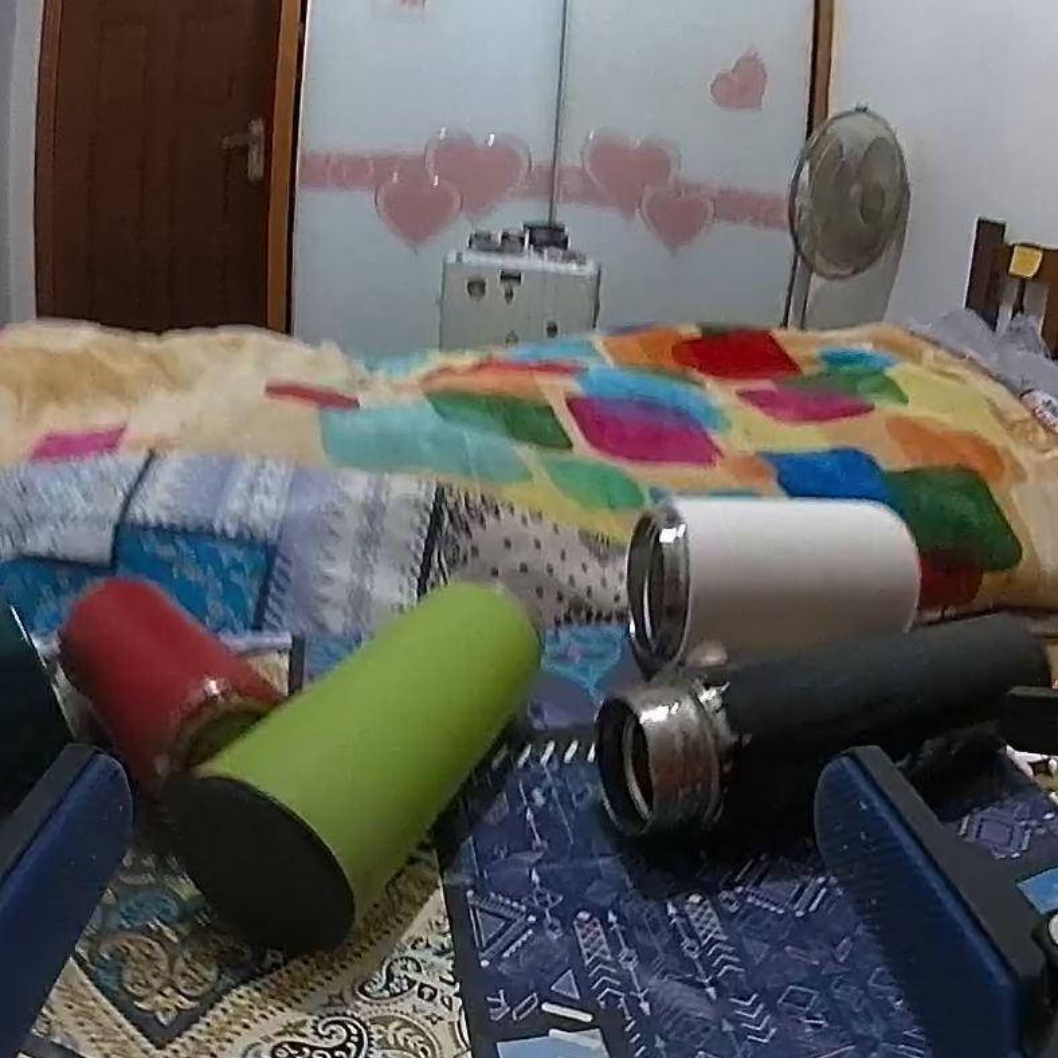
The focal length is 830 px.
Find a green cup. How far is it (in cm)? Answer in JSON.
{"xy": [289, 830], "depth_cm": 20.1}
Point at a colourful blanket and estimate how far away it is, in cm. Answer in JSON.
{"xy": [573, 431], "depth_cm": 83.5}
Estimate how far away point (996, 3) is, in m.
1.30
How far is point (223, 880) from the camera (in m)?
0.22
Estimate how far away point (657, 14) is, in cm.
192.3
